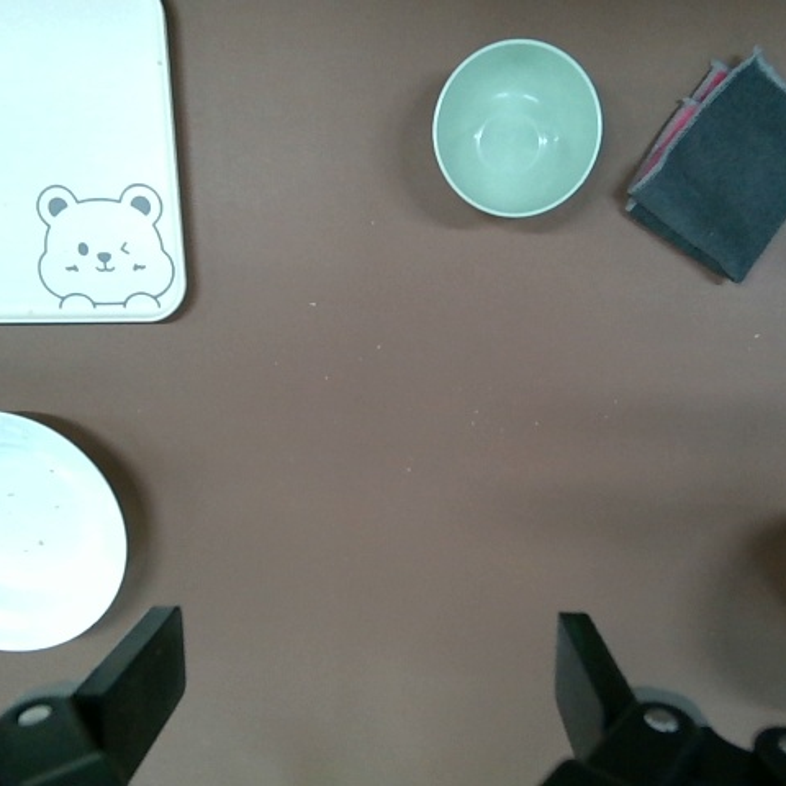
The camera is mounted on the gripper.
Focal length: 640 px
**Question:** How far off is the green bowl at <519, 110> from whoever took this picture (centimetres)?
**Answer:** 48.4 cm

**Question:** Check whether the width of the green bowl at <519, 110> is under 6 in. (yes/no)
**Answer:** yes

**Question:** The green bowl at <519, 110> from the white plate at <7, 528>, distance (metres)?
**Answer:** 0.575 m

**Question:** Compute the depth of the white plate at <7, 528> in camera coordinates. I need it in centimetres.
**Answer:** 57.6 cm

